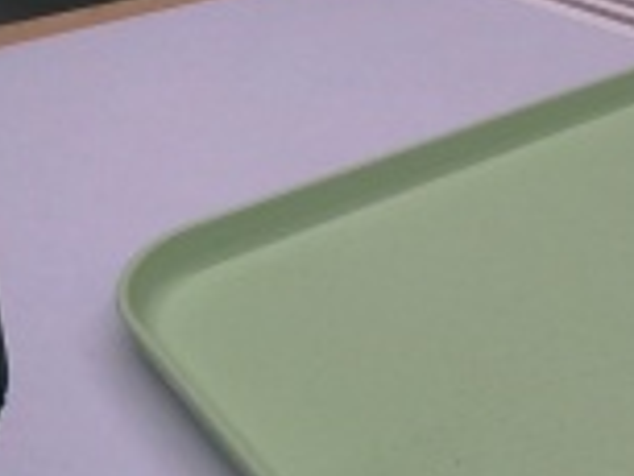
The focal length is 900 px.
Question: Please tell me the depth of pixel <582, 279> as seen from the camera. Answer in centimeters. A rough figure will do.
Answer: 26 cm.

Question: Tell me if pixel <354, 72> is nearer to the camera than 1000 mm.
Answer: Yes.

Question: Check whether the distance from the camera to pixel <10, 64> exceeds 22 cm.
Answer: Yes.

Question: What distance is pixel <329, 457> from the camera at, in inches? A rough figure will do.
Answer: 8 in.

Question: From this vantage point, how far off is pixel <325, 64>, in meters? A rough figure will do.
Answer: 0.43 m.

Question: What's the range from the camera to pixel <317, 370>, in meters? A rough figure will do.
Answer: 0.23 m.

